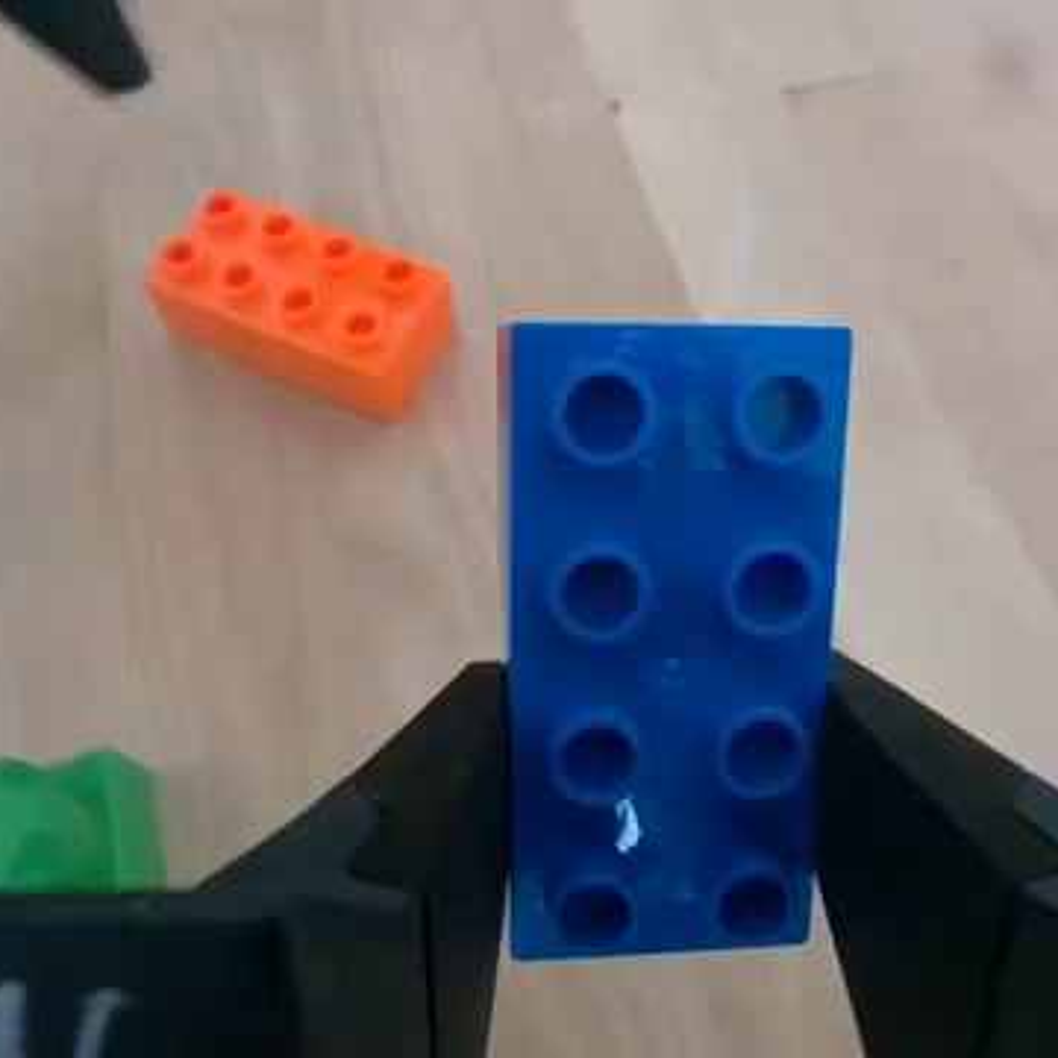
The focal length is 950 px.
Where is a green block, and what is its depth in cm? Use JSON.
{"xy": [19, 827], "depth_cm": 14.1}
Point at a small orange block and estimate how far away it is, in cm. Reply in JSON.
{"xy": [324, 310], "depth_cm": 20.5}
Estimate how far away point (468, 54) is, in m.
0.270
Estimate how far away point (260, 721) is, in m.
0.184
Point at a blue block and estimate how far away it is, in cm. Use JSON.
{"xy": [671, 415], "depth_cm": 8.6}
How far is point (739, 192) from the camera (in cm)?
24.5
